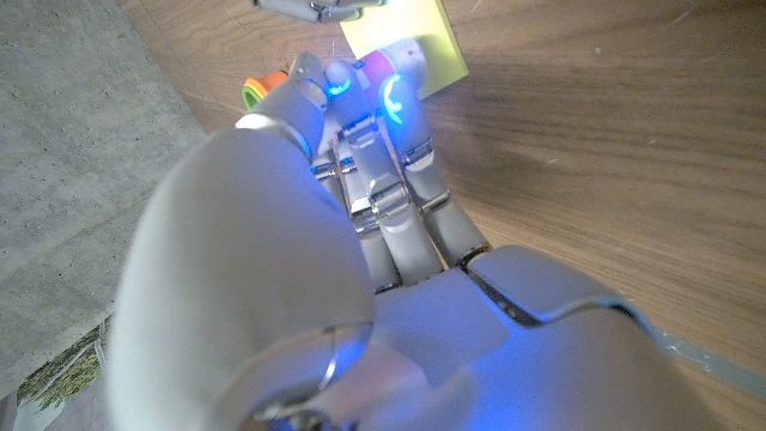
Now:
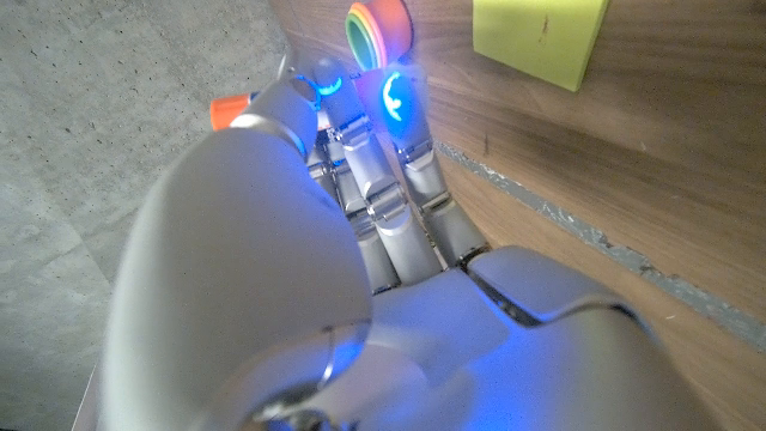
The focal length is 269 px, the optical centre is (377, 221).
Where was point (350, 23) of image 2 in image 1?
[245, 93]
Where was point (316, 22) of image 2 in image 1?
[214, 87]
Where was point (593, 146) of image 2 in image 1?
hidden
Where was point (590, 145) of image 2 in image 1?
hidden
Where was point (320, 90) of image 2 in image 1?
moved
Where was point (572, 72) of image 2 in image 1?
hidden
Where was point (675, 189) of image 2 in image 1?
[478, 197]
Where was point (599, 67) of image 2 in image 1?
hidden
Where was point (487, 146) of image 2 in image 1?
hidden
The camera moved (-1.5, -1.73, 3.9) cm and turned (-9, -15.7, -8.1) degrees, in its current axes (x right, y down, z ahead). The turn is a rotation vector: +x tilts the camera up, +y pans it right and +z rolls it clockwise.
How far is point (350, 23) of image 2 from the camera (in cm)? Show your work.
Same point in image 1: (245, 93)
Lens distortion: small, but non-square pixels can throw off triangulation
Depth by eye ≈ 25.0 cm
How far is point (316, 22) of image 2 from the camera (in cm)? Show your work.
Same point in image 1: (214, 87)
Lens distortion: small, but non-square pixels can throw off triangulation
Depth by eye ≈ 46.9 cm
